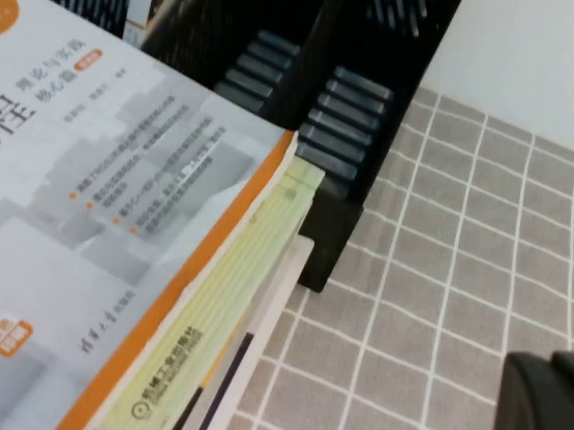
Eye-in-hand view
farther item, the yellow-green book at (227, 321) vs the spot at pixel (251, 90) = the spot at pixel (251, 90)
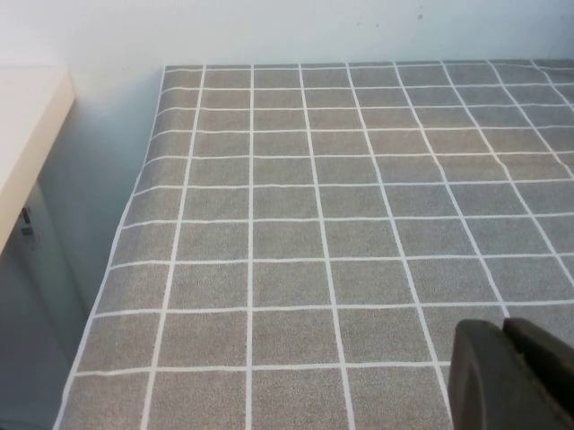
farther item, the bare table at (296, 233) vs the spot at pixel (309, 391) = the bare table at (296, 233)
